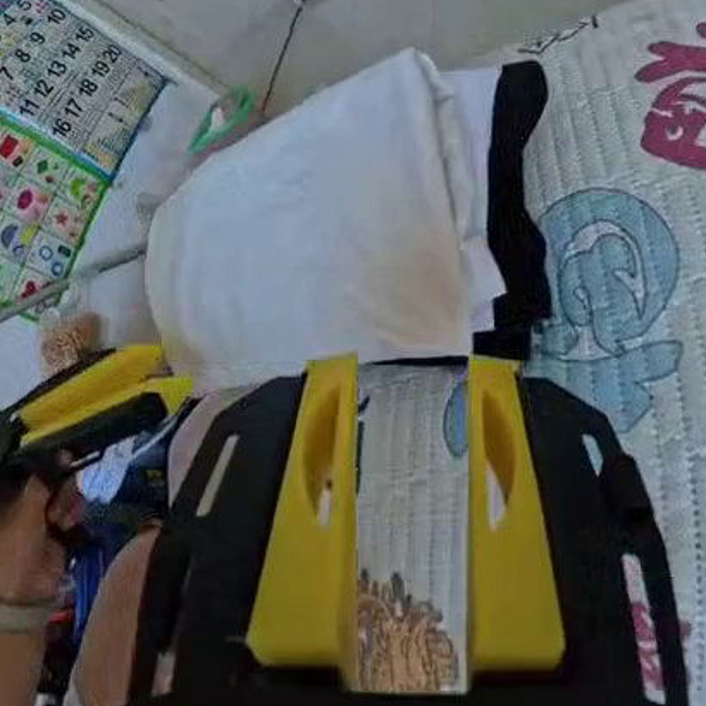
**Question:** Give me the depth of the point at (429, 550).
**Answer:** 22.7 cm

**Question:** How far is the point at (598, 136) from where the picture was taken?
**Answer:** 22.9 cm

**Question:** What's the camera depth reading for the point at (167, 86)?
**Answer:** 146.4 cm

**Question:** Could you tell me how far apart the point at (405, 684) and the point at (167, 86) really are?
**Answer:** 177.9 cm

